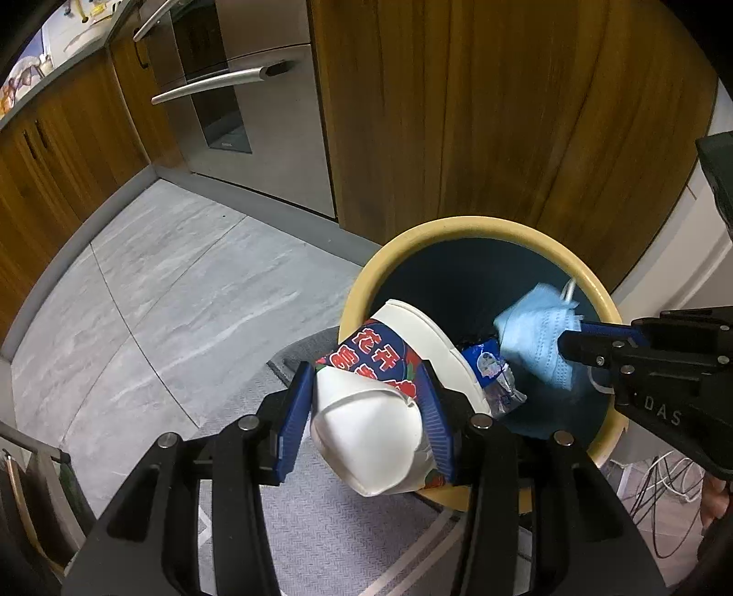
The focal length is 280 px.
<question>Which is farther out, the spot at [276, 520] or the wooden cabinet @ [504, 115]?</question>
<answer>the wooden cabinet @ [504, 115]</answer>
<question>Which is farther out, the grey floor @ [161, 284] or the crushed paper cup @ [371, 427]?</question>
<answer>the grey floor</answer>
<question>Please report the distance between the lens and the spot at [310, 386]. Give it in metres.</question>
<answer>0.11 metres</answer>
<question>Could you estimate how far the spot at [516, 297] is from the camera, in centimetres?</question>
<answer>29 centimetres</answer>
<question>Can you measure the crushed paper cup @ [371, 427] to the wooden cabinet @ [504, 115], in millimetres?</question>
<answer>280 millimetres</answer>
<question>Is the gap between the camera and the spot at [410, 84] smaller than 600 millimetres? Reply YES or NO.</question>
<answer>YES</answer>
